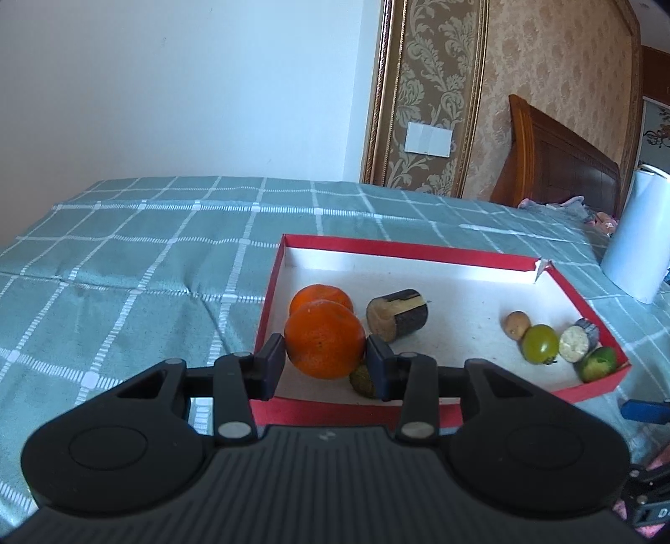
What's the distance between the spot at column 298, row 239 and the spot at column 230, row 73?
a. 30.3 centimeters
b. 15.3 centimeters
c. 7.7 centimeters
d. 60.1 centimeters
d.
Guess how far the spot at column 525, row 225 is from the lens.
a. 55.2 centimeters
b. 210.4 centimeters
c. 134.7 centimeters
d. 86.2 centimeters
a.
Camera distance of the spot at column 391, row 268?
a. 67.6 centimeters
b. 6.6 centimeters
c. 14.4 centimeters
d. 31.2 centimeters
d.
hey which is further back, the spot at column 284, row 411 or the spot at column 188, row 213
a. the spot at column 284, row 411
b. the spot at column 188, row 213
b.
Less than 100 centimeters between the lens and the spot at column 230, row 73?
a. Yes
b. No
a.
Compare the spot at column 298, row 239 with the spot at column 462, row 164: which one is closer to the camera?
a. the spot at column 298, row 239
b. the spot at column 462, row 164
a.
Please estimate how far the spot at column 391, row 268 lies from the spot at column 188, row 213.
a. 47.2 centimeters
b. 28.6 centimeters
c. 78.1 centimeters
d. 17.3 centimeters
b.
